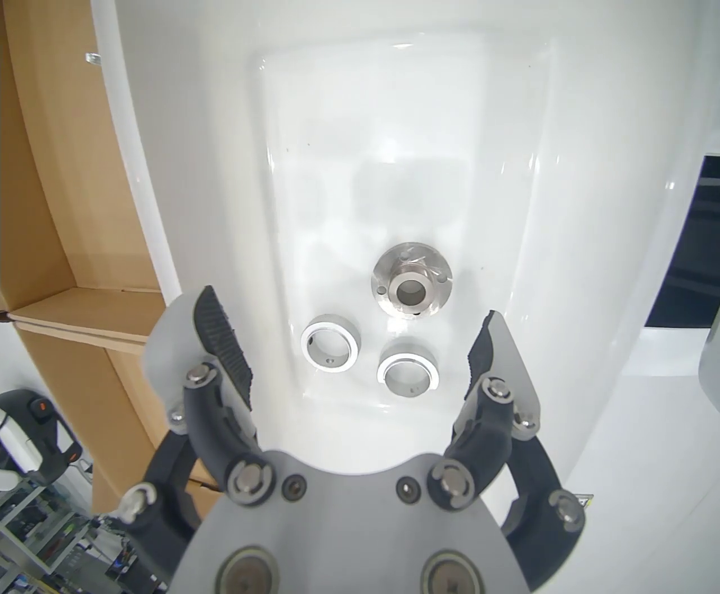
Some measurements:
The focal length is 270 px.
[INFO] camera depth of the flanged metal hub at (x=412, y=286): 17.9 cm
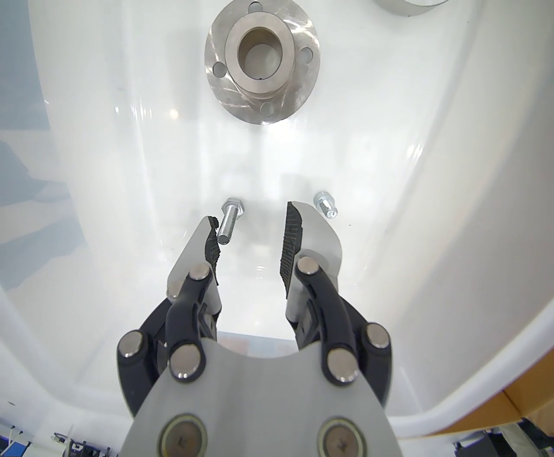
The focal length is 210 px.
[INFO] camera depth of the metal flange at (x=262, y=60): 10.0 cm
